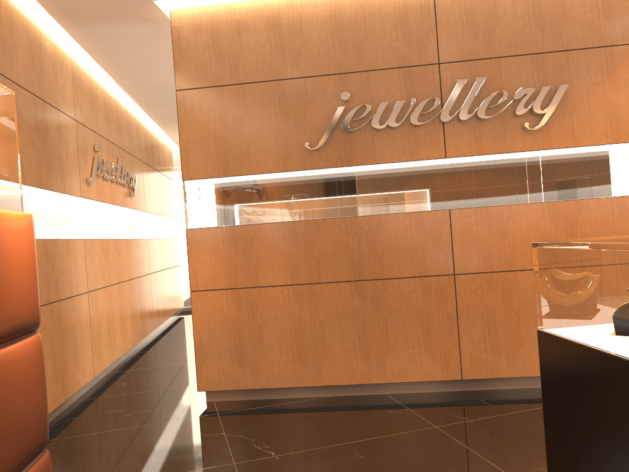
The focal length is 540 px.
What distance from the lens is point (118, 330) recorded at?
20.4 feet

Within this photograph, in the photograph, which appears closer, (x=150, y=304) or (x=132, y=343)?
(x=132, y=343)

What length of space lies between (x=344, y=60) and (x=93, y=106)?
3010mm

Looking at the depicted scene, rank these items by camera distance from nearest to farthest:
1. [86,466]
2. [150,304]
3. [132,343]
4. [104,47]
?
1. [86,466]
2. [104,47]
3. [132,343]
4. [150,304]

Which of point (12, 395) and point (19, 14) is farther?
point (19, 14)

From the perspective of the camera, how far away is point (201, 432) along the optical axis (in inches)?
150

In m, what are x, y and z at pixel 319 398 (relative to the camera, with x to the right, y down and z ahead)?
(0.04, 1.32, 4.41)

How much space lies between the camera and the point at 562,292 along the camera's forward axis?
6.95 feet

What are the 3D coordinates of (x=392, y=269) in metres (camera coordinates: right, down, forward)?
(0.62, 0.27, 4.33)

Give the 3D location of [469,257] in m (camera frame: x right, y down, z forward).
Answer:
(1.22, 0.17, 4.28)

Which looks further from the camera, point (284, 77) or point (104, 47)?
point (104, 47)

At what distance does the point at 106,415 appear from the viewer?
172 inches

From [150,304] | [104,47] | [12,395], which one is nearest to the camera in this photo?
[12,395]

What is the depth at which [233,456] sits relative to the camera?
336 centimetres

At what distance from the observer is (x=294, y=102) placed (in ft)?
14.5

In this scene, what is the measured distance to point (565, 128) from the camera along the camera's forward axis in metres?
4.19

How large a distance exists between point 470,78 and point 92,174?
3801 millimetres

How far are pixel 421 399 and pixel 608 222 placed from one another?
6.47 feet

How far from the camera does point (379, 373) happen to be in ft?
14.3

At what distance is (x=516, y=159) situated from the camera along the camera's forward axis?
4.24 m

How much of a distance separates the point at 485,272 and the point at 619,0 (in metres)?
2.30

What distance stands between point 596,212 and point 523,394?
1498mm

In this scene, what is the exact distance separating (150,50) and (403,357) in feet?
12.7
